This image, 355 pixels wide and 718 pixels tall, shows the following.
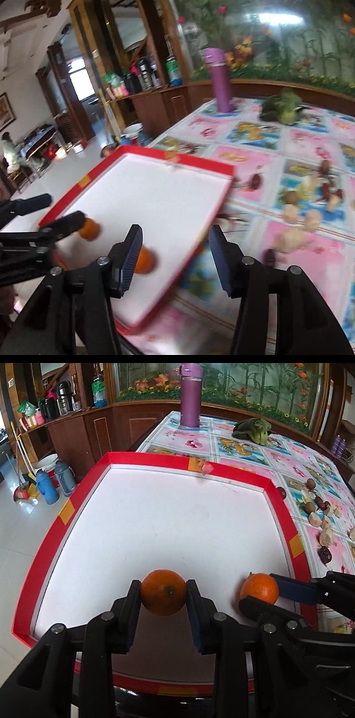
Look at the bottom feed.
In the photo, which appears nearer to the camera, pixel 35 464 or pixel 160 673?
pixel 160 673

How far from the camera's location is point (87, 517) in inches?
6.84

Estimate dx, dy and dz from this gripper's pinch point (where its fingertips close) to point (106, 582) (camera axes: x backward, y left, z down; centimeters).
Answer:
(-0.4, 4.9, -0.1)

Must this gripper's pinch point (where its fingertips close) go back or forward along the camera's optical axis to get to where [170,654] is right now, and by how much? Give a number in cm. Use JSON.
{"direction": "back", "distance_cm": 2.1}

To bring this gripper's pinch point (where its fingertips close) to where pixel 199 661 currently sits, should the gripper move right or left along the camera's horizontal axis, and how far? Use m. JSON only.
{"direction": "right", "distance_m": 0.032}

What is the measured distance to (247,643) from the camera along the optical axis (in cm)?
6.4

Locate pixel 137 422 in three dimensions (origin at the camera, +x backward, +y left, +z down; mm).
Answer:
(-1045, 283, -920)

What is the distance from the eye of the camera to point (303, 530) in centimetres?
19.7

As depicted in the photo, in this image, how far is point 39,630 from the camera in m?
0.10

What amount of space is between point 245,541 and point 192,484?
0.328ft

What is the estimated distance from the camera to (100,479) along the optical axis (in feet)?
0.68

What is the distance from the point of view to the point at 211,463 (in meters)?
0.22

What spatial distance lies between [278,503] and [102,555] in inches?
9.27

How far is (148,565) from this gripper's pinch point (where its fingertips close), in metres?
0.03

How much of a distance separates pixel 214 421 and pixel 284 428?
956 millimetres

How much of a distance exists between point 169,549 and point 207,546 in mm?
36

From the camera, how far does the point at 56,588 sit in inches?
4.88

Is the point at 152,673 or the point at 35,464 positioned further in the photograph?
the point at 35,464

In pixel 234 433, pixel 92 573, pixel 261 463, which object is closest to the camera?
pixel 92 573

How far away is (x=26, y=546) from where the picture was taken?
37.24 inches

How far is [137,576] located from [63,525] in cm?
10.2

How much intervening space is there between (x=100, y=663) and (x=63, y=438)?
1.57m

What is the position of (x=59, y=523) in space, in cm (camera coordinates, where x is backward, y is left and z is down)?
(-14.5, 12.3, -1.9)

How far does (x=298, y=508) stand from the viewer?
22.7 centimetres

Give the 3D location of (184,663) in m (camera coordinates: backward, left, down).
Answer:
(-0.104, -0.008, 0.094)

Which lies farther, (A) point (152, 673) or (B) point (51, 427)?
(B) point (51, 427)

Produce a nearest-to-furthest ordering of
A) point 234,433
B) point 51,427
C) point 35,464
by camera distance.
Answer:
point 234,433 → point 51,427 → point 35,464
